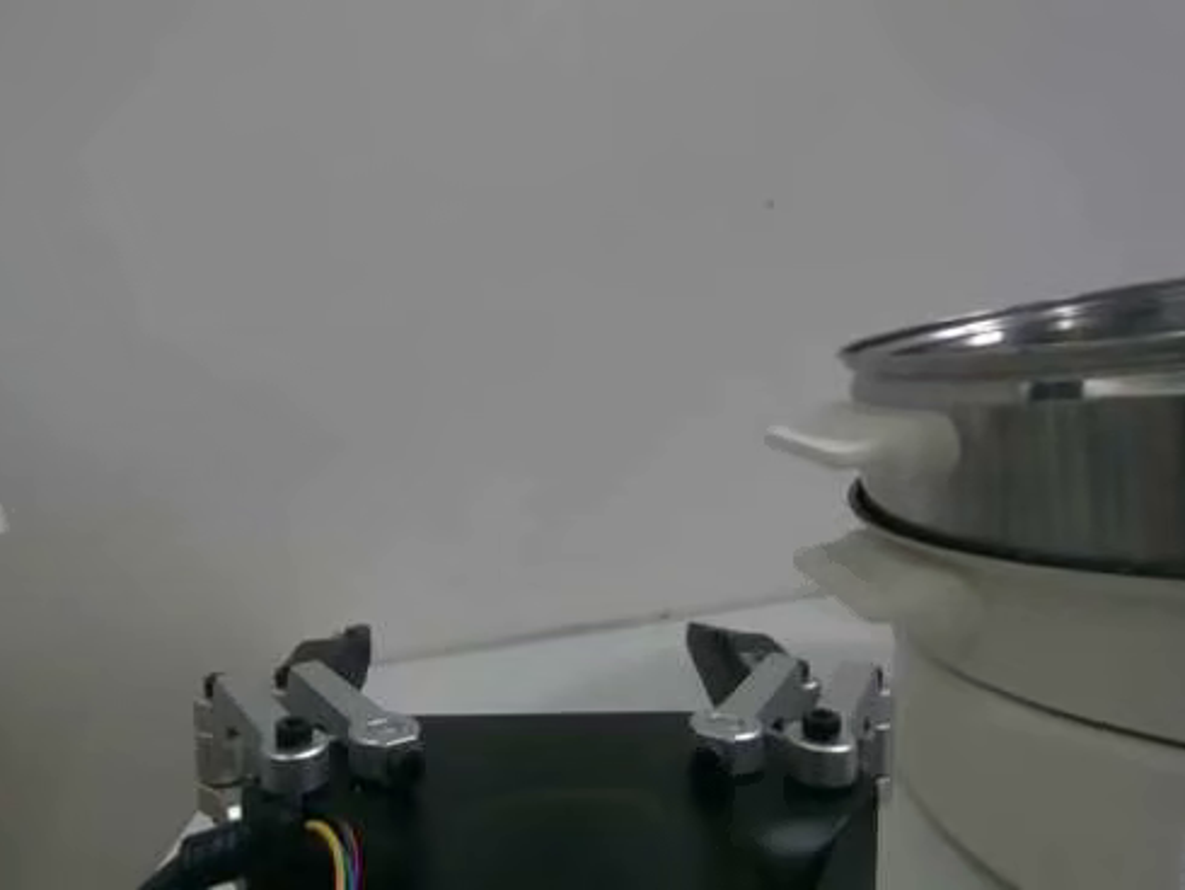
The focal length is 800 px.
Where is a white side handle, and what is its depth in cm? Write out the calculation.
Pixel: (852, 436)
Endpoints: (770, 429), (958, 445)
Apparent size = √((958 − 770)² + (445 − 429)²) = 189 px
Real size ≈ 7.8 cm
Distance from the camera = focal length × real size ÷ apparent size = 800 × 7.8 ÷ 189 = 33.0 cm
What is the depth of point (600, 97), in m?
0.62
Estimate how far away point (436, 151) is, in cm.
62.8
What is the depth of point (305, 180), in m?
0.64
